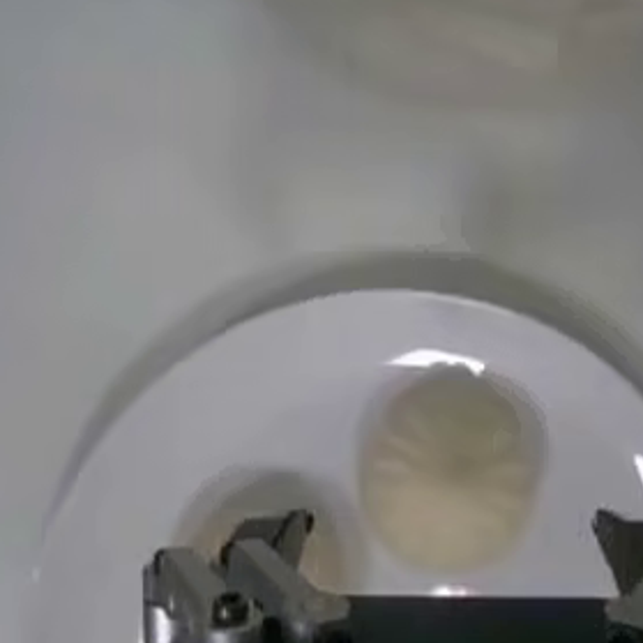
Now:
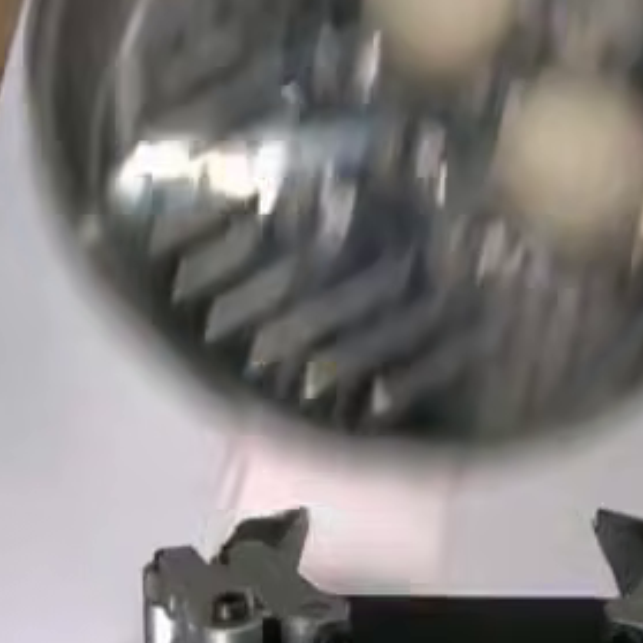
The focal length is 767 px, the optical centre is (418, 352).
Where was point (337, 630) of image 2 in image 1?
on the gripper
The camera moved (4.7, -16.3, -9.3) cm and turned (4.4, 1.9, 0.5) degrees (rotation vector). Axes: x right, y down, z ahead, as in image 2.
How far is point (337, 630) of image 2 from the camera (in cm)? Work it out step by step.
Match in image 1: it moves with the camera, so can't triangulate
Depth ~ 14.5 cm
